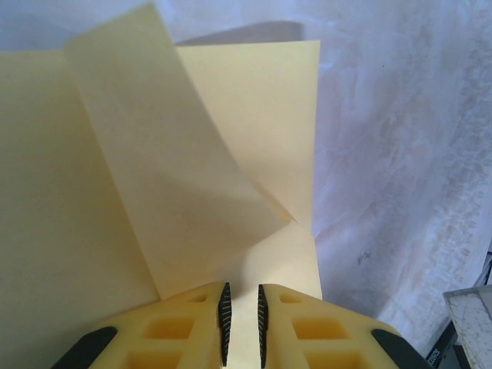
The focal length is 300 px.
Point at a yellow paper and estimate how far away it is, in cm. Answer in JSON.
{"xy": [197, 211], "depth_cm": 7.8}
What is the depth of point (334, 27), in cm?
9.8
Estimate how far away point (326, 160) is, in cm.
11.4
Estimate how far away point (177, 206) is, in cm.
7.4
